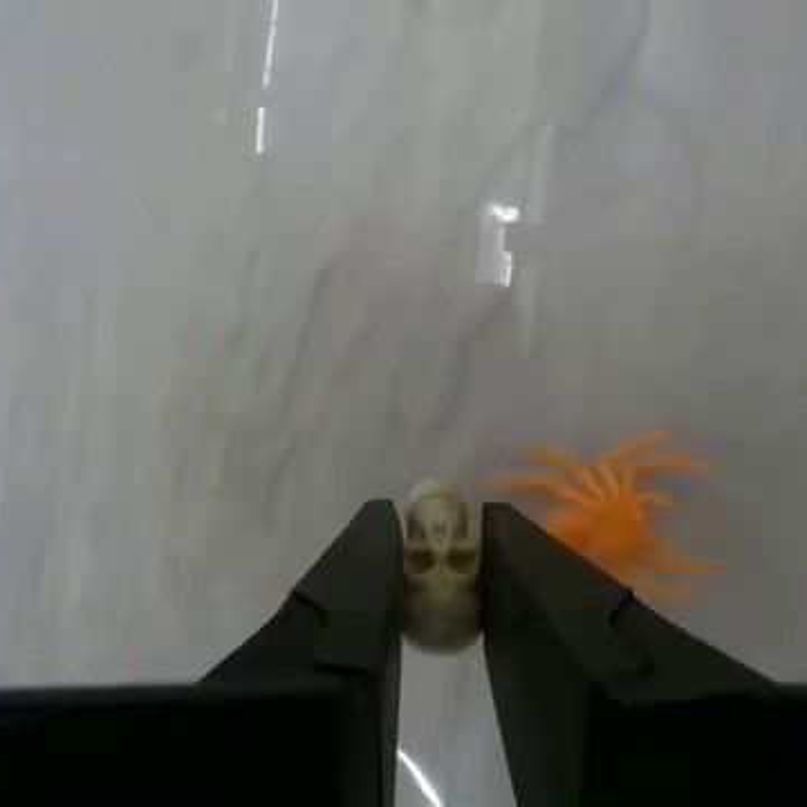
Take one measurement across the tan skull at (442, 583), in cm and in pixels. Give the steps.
Physical size ≈ 2.4 cm
Edge pixels: (442, 480), (442, 648)
Apparent size = 648 - 480 = 168 px
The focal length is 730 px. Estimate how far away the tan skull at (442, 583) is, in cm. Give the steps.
Depth = focal length · physical size / apparent size = 730 · 2.4 / 168 = 10.4 cm
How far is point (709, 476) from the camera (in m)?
0.117
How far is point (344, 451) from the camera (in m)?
0.118
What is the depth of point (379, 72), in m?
0.113
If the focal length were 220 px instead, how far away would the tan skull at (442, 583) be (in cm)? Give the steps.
Depth = focal length · physical size / apparent size = 220 · 2.4 / 168 = 3.1 cm
